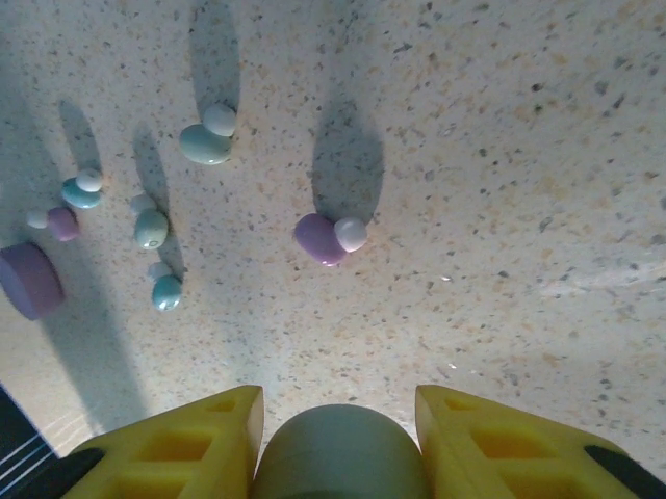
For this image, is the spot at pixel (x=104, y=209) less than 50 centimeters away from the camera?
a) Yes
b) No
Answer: a) Yes
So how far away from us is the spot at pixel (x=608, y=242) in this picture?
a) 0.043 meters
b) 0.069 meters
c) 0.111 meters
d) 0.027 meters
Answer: c) 0.111 meters
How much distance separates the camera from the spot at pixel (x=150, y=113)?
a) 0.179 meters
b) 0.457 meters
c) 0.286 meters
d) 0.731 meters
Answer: a) 0.179 meters
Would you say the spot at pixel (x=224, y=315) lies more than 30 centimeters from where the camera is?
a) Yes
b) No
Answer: b) No
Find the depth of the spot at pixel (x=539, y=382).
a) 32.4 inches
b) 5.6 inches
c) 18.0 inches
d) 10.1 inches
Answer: b) 5.6 inches
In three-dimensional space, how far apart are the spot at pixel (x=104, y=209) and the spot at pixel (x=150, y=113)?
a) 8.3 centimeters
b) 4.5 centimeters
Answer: a) 8.3 centimeters
